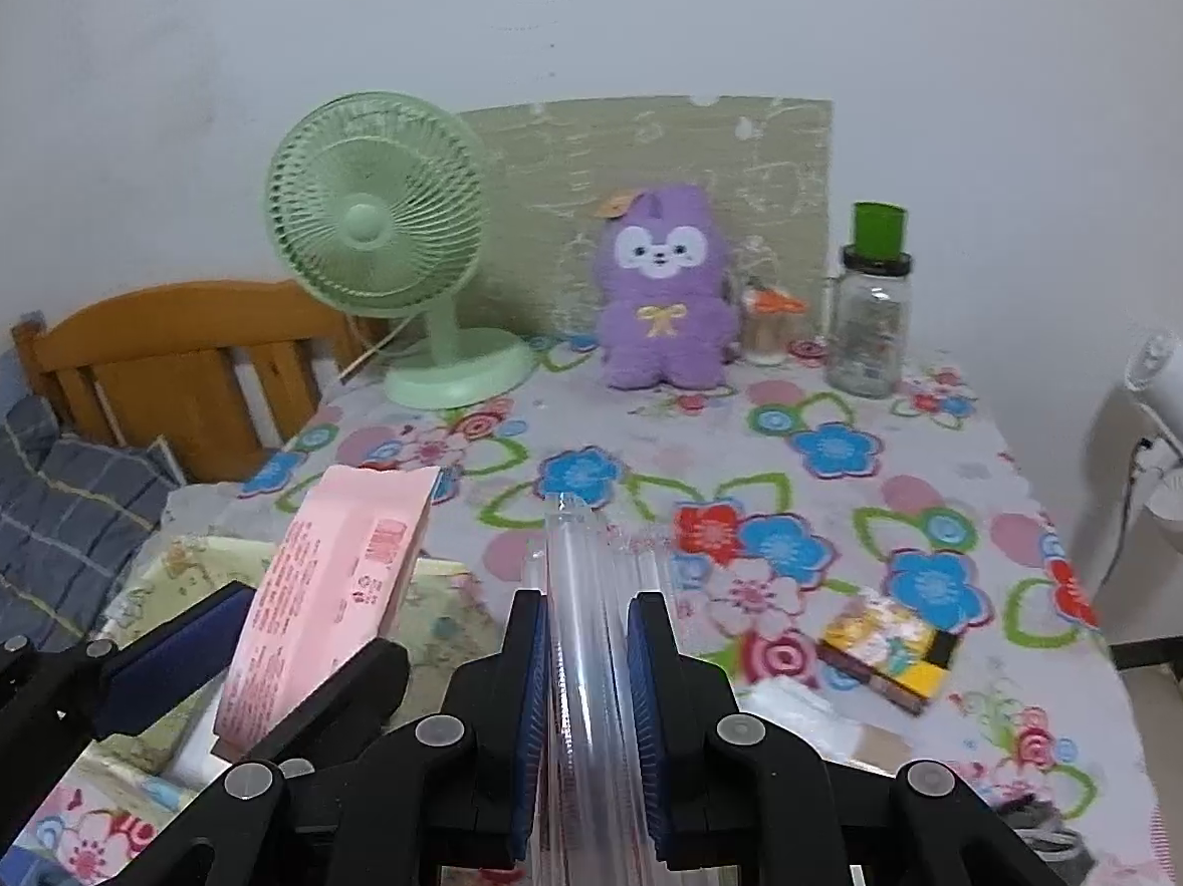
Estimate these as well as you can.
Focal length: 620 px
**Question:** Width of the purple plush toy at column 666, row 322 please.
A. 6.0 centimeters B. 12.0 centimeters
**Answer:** B

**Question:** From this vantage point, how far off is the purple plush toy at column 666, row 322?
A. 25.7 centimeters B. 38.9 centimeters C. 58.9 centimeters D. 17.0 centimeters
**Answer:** C

